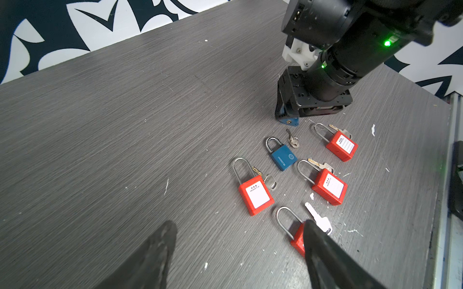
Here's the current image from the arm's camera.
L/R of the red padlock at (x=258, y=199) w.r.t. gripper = right
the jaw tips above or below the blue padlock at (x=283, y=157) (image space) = below
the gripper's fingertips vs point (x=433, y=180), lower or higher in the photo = lower
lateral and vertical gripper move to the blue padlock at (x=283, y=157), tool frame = right: 8.6 centimetres, down: 7.2 centimetres
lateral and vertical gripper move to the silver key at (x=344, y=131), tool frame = right: 24.2 centimetres, down: 6.1 centimetres
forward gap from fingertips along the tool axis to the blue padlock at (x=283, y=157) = 18.4 centimetres
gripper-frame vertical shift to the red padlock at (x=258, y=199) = down: 9.9 centimetres
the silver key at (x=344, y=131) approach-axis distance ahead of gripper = 26.2 centimetres
